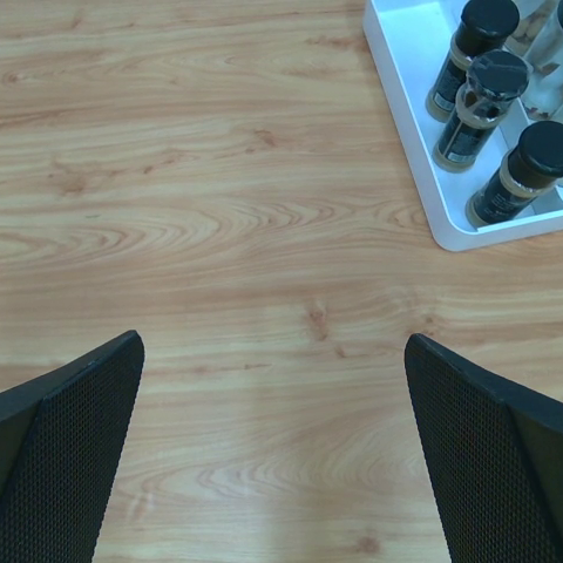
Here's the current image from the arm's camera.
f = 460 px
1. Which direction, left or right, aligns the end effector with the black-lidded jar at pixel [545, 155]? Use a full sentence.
With respect to the fingers, the black-lidded jar at pixel [545, 155] is located on the right.
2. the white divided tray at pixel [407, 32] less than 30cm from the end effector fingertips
no
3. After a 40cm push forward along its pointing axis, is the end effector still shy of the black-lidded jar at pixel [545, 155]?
no
